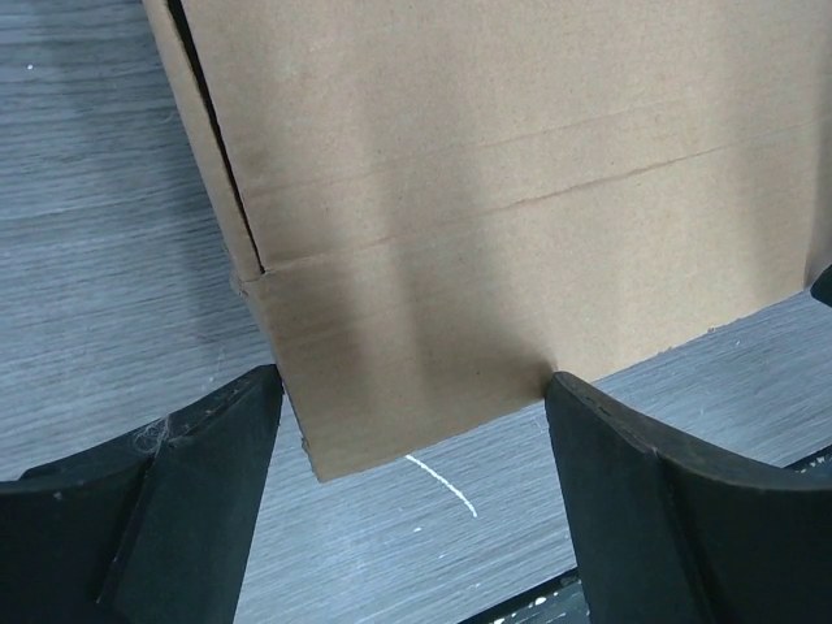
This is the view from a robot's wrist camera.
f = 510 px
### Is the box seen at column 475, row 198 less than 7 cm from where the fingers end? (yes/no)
Yes.

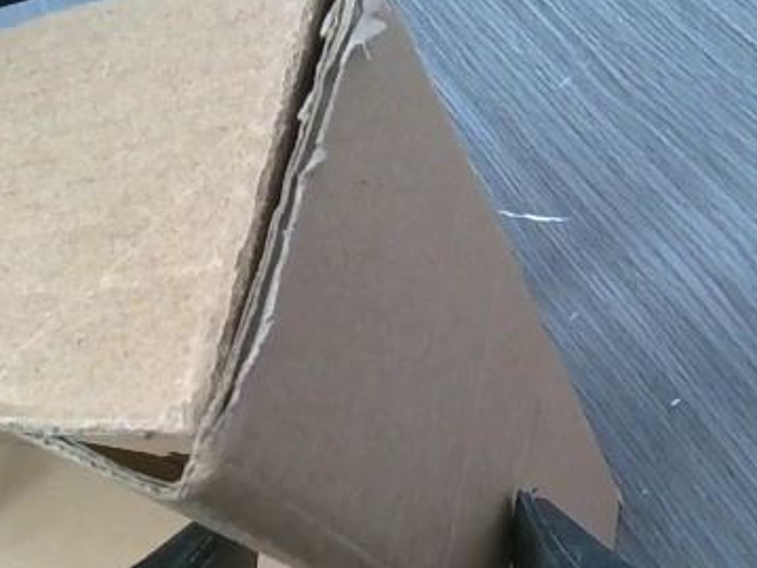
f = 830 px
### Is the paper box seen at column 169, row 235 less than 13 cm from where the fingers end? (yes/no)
Yes.

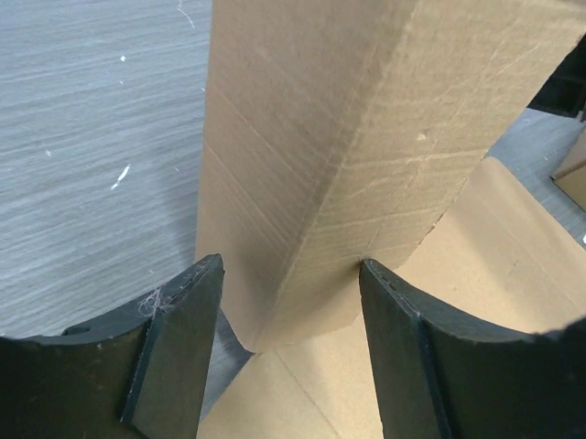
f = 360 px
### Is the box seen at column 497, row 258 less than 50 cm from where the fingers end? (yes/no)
Yes.

